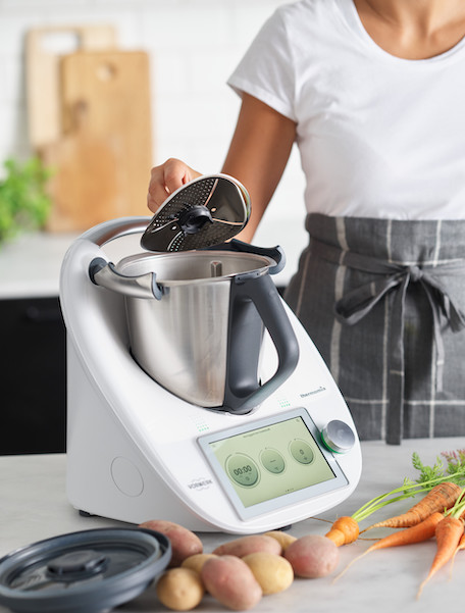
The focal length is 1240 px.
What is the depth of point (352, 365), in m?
1.96
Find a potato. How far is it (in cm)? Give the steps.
Position in the image: (249, 546)
Edges: (213, 550), (279, 544)
Size in pixels = √((279 - 213)² + (550 - 544)²) = 66 px
True size ≈ 6.8 cm
Distance = focal length × true size / size in pixels = 1240 × 6.8 / 66 = 127.8 cm
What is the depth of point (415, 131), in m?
1.91
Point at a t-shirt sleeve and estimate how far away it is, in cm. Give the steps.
Position in the image: (268, 68)
Edges: (267, 20), (271, 107)
Size in pixels = √((271 - 267)² + (107 - 20)²) = 87 px
True size ≈ 13.7 cm
Distance = focal length × true size / size in pixels = 1240 × 13.7 / 87 = 195.3 cm
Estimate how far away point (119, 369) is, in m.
1.40
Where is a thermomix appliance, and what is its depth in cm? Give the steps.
Position in the image: (195, 377)
Edges: (127, 218), (262, 530)
Size in pixels = √((262 - 127)² + (530 - 218)²) = 340 px
True size ≈ 38.5 cm
Distance = focal length × true size / size in pixels = 1240 × 38.5 / 340 = 140.4 cm
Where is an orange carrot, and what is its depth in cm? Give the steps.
Position in the image: (404, 537)
Edges: (334, 578), (443, 518)
Size in pixels = √((443 - 334)² + (578 - 518)²) = 124 px
True size ≈ 13.5 cm
Distance = focal length × true size / size in pixels = 1240 × 13.5 / 124 = 135.0 cm
